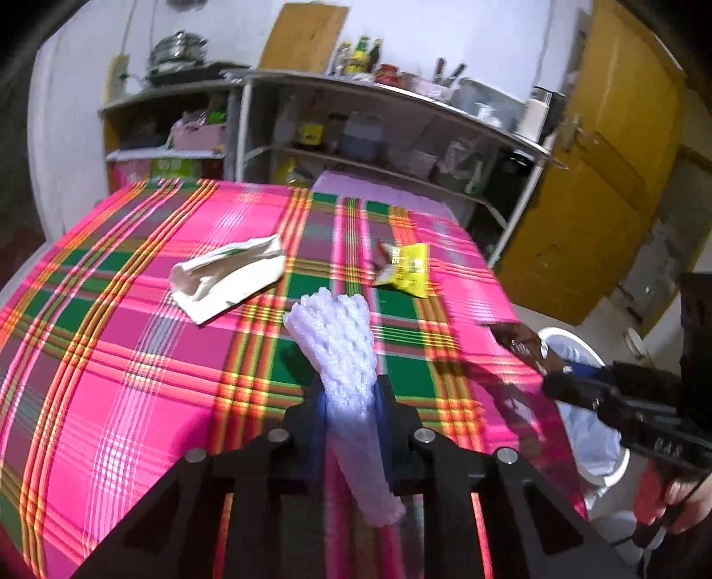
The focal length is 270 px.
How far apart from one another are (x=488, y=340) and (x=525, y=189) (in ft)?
2.789

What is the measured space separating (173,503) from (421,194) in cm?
123.4

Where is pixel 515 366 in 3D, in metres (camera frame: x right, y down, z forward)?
(0.149, 0.051, 0.215)

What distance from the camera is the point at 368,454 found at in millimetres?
100

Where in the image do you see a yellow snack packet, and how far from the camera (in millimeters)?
(407, 270), 240 millimeters

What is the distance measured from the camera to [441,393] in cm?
18.1

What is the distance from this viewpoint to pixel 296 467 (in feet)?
0.225

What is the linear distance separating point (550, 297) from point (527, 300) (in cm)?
15.1

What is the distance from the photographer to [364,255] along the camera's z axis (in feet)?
0.931

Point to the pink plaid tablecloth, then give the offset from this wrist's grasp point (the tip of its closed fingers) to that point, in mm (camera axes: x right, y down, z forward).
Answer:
(134, 356), offset (-151, -3, 12)

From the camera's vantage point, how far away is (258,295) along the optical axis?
0.690ft

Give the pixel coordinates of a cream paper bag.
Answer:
(227, 276)

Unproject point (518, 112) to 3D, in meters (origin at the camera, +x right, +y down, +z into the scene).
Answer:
(0.656, -0.787, 0.716)

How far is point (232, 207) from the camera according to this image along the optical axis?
1.005 ft

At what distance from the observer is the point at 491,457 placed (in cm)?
6.8

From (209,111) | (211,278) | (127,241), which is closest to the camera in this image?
(211,278)

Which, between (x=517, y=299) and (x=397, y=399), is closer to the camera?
(x=397, y=399)

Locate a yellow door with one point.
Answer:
(601,178)

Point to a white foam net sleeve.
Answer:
(343,356)

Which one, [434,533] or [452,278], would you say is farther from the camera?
[452,278]

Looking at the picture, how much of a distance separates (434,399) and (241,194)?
1.130 feet

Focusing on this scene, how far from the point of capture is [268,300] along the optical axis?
20.9cm
